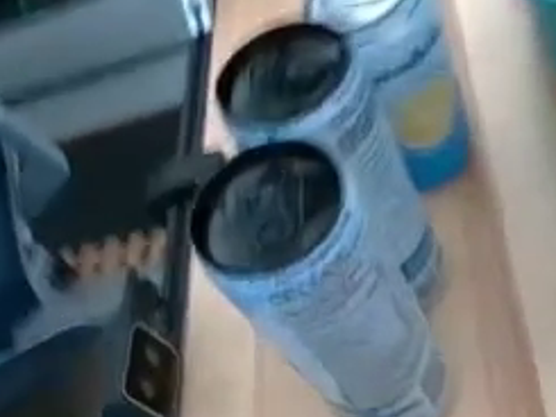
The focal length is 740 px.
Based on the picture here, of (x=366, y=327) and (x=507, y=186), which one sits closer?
(x=366, y=327)

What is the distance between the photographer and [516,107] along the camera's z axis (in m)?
0.424

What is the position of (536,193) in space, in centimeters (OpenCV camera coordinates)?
(13.6, -0.8, 38.4)

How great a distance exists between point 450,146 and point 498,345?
109mm

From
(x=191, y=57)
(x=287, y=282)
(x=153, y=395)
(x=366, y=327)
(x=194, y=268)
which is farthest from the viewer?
(x=191, y=57)

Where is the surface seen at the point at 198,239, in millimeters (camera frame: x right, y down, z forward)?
(-26, 10, 243)

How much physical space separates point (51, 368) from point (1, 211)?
1.089m

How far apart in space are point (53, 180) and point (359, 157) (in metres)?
1.008

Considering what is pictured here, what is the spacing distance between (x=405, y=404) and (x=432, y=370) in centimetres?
2.0

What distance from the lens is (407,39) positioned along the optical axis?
1.088ft

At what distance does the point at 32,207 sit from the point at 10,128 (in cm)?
14.1

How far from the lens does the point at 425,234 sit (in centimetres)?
34.6

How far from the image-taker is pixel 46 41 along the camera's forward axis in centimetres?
252.5

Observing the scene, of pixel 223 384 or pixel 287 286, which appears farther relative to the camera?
pixel 223 384

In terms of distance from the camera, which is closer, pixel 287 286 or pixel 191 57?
pixel 287 286

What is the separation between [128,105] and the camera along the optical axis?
6.943ft

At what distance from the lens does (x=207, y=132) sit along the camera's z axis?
20.45 inches

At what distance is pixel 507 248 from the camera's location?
1.222ft

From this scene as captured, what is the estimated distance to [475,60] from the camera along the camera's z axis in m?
0.459

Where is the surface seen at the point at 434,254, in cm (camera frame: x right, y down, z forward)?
(7.7, 2.3, 36.4)

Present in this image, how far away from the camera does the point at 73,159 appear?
2069 millimetres

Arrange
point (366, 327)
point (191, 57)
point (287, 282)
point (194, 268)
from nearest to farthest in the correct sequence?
point (287, 282), point (366, 327), point (194, 268), point (191, 57)

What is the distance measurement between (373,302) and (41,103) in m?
2.230
